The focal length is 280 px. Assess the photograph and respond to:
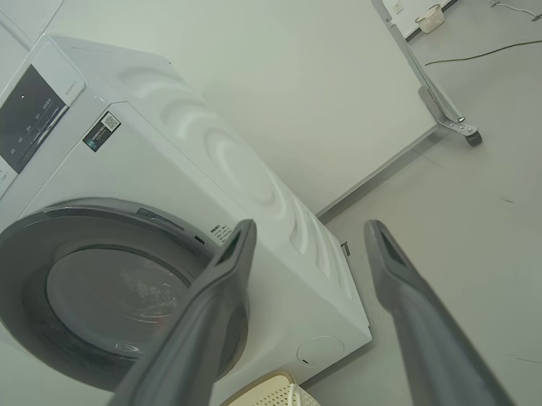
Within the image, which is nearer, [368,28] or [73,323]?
[73,323]

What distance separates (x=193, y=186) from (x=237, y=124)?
1.958 feet

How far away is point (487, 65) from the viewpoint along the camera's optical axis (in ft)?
4.057

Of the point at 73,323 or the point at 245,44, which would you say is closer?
the point at 73,323

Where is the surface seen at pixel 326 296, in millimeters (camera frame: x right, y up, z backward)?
(118, -200, -567)

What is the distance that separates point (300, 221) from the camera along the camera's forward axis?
2.559 ft

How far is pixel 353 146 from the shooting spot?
103.8 cm

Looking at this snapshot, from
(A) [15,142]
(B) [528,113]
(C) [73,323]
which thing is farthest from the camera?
(B) [528,113]

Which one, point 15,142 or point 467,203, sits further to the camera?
point 467,203

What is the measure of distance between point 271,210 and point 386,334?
0.405m

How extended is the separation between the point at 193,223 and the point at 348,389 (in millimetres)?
504

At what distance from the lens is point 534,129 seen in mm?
733

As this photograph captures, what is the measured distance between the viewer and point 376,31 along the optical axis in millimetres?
885

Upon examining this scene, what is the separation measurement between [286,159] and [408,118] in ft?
1.566

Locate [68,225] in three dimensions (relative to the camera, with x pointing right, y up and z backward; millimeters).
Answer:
(-319, -37, -460)

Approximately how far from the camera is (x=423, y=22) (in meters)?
2.404

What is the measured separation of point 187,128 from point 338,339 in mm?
559

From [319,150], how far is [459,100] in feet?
2.390

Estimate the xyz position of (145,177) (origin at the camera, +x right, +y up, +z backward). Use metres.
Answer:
(-0.195, 0.039, -0.455)

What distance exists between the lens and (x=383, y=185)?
1.124 meters

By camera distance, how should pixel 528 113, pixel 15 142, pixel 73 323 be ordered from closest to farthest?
pixel 15 142 < pixel 73 323 < pixel 528 113

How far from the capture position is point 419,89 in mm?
958

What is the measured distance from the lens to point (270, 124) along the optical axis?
3.305 feet
